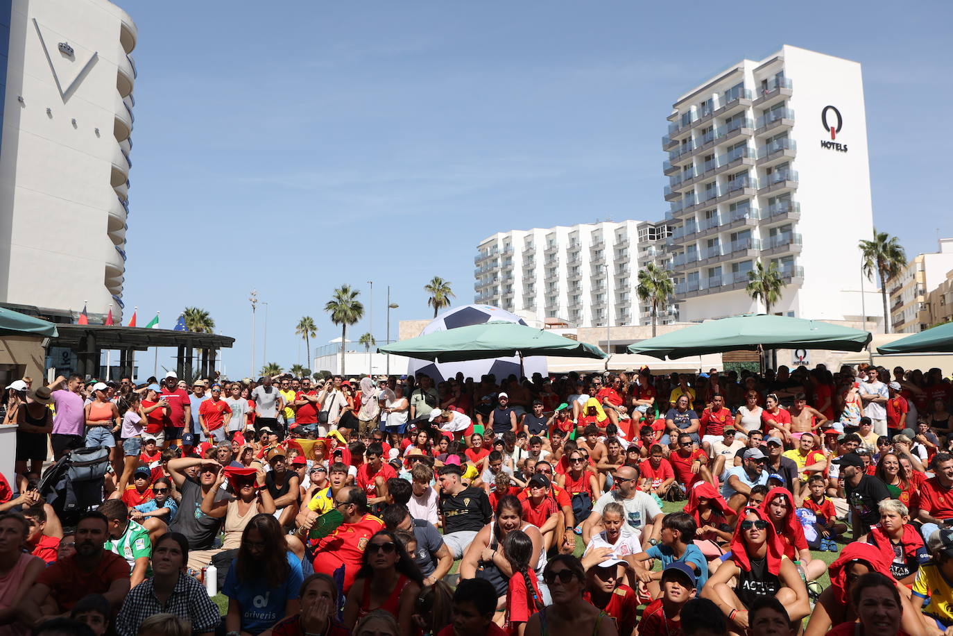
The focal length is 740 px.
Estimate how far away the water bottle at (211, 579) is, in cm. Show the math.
Opposite edges: (210, 565), (210, 597)
Physical size ≈ 31.2 cm
Size in pixels = 597 - 565 = 32 px
Depth = focal length · physical size / size in pixels = 740 · 31.2 / 32 = 721.5 cm
